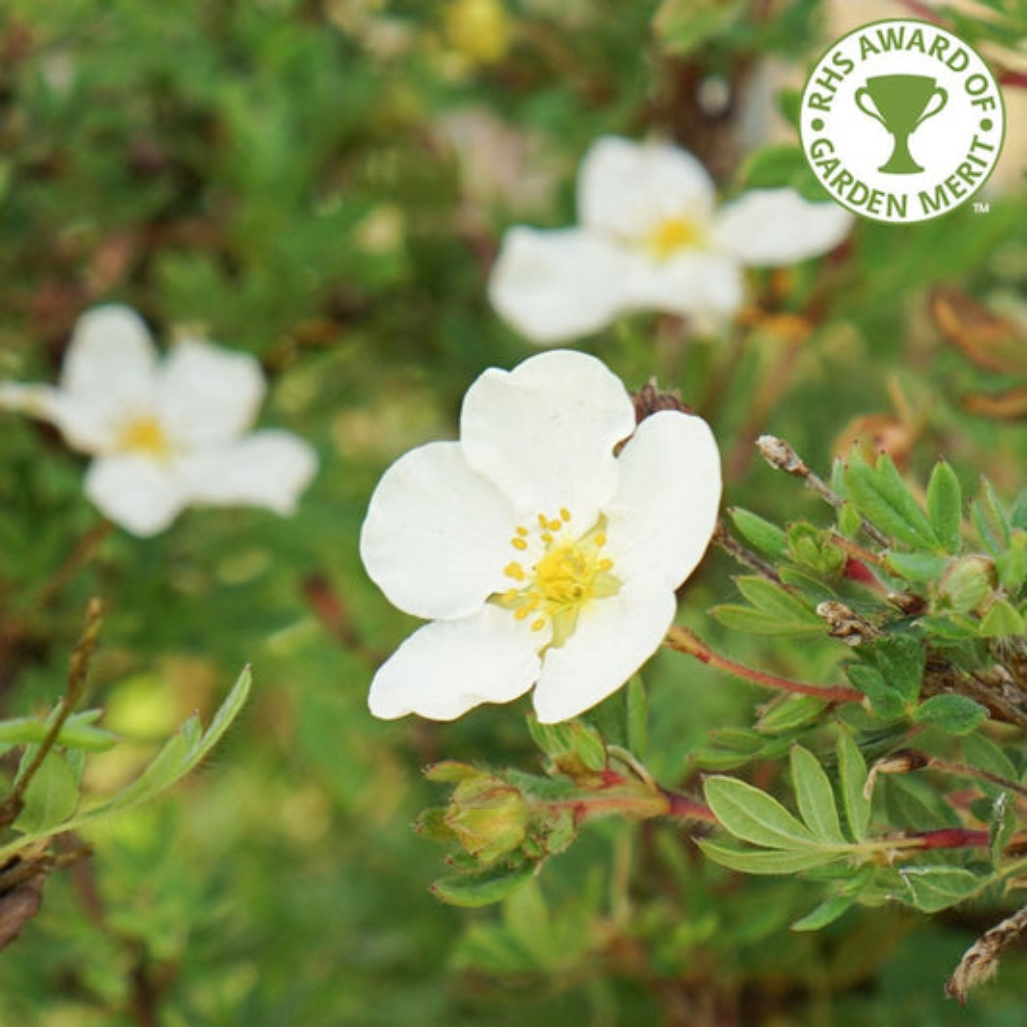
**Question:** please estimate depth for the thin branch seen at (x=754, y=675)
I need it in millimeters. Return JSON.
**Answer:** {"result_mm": 184}

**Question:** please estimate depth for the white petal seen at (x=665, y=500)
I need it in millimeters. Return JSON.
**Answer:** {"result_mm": 194}

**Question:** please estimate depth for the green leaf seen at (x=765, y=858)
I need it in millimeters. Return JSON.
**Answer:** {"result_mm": 185}

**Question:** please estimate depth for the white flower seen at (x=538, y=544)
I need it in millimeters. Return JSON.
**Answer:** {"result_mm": 208}

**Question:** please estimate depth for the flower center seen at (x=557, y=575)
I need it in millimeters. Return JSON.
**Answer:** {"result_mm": 203}

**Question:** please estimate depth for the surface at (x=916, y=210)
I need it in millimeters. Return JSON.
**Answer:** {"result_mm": 229}

